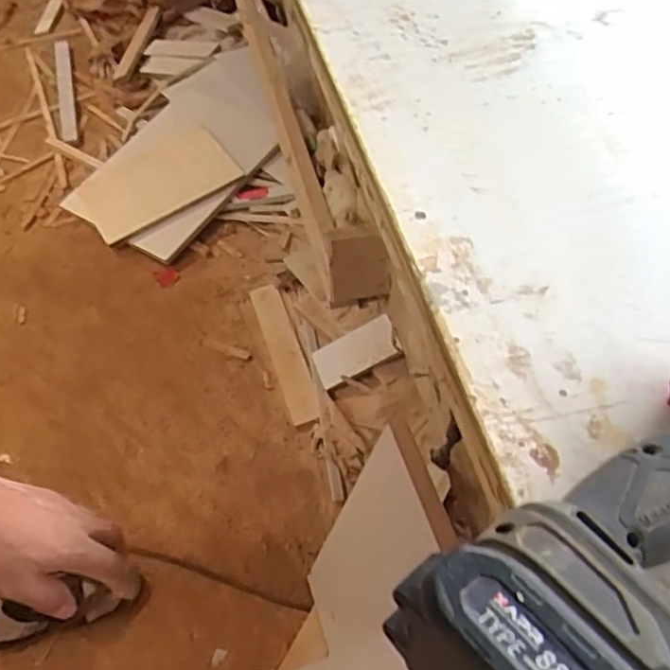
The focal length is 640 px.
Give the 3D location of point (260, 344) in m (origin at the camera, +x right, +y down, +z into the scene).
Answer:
(-0.152, 0.021, 1.316)

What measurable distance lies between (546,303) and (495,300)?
0.03m

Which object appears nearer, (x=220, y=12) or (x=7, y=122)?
(x=7, y=122)

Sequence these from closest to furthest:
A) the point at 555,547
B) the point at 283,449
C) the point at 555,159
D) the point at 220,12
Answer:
the point at 555,547
the point at 555,159
the point at 283,449
the point at 220,12

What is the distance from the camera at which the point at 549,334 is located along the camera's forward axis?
1.129ft

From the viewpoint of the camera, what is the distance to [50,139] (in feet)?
5.68

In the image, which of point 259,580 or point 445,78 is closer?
point 445,78

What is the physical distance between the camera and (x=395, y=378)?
117.9cm

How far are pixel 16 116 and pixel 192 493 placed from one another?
4.161ft

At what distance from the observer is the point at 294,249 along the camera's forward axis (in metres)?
1.46

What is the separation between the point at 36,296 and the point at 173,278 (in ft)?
0.95

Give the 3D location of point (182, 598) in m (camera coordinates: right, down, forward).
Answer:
(-0.243, 0.420, 1.012)

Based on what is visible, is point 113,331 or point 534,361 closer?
point 534,361

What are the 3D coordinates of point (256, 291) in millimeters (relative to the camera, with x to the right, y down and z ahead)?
(-169, -93, 1394)

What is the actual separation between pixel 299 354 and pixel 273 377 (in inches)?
2.71

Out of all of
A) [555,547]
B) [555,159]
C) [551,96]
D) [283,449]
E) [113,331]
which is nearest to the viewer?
[555,547]

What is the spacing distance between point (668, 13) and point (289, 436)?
86.2cm

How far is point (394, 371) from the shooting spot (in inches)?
46.35

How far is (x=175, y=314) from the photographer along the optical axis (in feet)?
4.57

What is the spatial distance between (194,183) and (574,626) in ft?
4.86

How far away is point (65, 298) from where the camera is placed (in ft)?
4.61

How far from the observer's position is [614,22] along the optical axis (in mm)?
554

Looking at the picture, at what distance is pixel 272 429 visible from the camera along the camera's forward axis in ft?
3.90
